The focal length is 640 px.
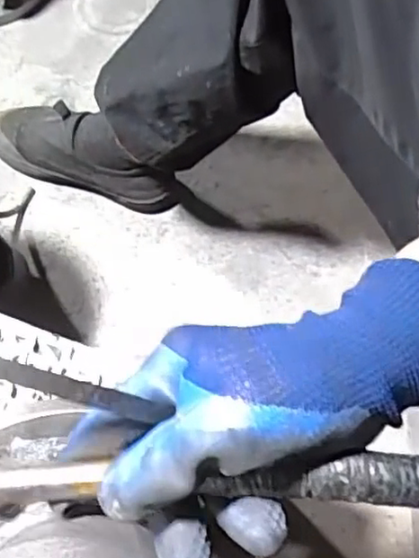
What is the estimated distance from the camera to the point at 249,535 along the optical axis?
265mm

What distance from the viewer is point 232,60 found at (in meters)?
0.456

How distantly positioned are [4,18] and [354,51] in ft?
2.016

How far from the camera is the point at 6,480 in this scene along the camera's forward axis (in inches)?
11.20

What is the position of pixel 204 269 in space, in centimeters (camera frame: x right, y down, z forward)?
(-0.7, -1.2, 73.0)

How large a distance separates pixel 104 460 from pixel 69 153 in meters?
0.483

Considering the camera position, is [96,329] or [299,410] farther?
[96,329]

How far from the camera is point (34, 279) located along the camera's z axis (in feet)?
2.289

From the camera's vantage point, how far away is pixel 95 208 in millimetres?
755

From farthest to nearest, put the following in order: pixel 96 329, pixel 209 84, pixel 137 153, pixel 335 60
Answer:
pixel 96 329 > pixel 137 153 > pixel 209 84 > pixel 335 60

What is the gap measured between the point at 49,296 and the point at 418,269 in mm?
507

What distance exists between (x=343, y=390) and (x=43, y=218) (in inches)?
22.28

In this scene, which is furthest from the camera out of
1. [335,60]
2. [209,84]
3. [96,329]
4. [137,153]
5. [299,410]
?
[96,329]

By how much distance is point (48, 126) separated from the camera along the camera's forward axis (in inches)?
27.89

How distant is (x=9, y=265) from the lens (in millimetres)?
656

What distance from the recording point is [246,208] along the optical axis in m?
0.762

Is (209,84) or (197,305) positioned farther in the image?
(197,305)

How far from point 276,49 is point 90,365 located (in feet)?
0.851

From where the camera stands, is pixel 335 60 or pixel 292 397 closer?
pixel 292 397

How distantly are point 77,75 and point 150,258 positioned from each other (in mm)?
290

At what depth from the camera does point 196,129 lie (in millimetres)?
540

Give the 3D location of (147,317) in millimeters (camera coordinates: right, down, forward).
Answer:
(-70, 42, 700)

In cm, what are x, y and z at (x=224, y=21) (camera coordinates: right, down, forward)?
(1.0, -18.4, 45.5)
